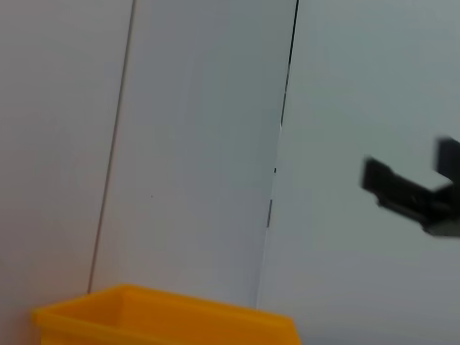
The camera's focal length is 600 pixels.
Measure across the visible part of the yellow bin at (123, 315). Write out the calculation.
Real size ≈ 21.1 cm
Edges: (33, 315), (275, 315)
Size in the image = 275 - 33 = 242 px
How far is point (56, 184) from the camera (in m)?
0.522
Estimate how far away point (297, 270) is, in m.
0.947
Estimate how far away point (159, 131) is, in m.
0.660
